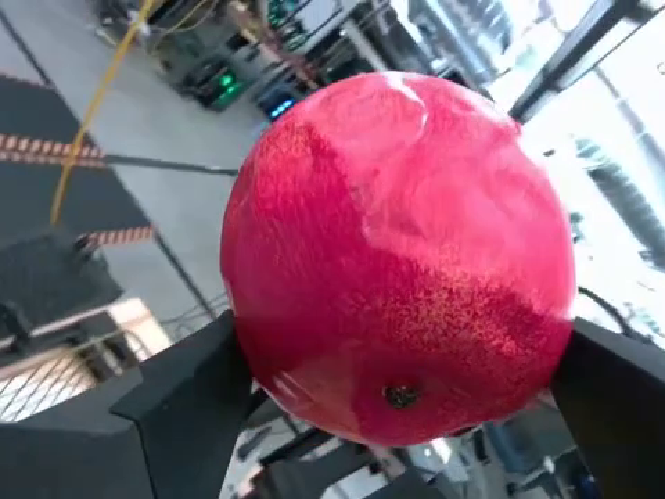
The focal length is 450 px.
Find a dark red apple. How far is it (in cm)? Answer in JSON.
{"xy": [396, 262], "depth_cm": 7.4}
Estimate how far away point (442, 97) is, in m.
0.08
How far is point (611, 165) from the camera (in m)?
4.07
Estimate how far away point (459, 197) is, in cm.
7.7
